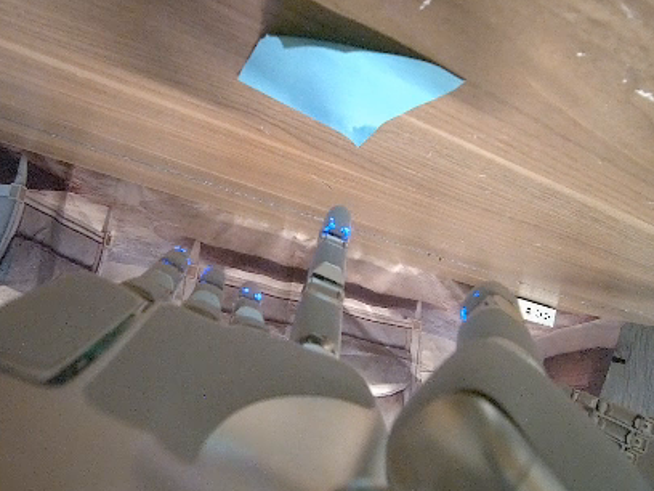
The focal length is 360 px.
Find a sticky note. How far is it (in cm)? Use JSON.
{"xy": [350, 84], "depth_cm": 15.2}
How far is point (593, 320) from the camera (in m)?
0.998
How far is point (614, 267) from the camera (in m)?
0.361
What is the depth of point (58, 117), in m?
0.366
